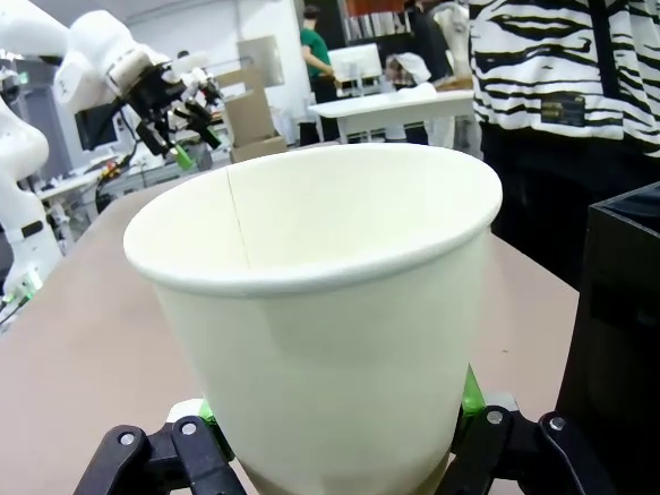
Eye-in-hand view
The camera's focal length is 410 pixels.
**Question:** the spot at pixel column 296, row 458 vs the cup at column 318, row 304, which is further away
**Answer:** spot at pixel column 296, row 458

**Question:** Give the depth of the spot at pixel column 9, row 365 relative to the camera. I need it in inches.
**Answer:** 13

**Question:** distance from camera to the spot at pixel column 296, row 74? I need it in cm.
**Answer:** 626

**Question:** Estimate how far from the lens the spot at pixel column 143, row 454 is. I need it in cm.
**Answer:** 9

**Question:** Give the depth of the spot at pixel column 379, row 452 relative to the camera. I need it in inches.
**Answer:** 3

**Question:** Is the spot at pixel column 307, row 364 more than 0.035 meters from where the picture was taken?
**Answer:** yes

